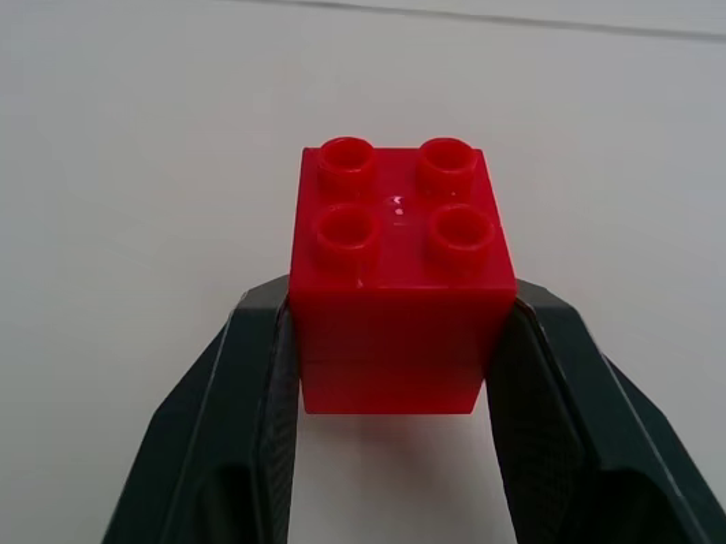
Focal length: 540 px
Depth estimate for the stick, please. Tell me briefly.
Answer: This image doesn't seem to have a stick in it.
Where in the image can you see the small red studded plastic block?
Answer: <399, 272>
